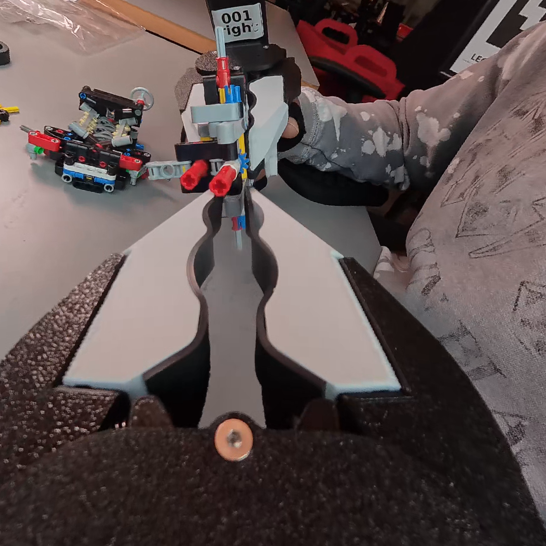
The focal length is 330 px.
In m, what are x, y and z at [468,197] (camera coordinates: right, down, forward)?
(0.153, -0.063, 0.276)

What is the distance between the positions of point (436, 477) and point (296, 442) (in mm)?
20

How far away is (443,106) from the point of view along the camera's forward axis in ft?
1.238

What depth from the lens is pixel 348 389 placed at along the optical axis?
6.9 centimetres

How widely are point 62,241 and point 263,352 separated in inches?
8.10

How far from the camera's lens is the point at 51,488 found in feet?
0.157

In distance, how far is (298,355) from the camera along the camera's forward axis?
7.3 cm

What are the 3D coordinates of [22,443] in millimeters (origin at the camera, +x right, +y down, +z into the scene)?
(-41, 28, 55)

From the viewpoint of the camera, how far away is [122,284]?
8.4 centimetres

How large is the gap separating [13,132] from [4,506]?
326 mm

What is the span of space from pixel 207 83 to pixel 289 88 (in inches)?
2.80

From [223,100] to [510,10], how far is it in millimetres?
767

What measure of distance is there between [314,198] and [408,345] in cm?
33.9

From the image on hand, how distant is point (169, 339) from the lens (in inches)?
2.87

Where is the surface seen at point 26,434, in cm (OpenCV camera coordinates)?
(-4.2, 2.7, 5.6)

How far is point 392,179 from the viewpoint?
44.5 cm

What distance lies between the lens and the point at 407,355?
0.249 feet

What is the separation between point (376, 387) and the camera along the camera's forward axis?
7.0 cm
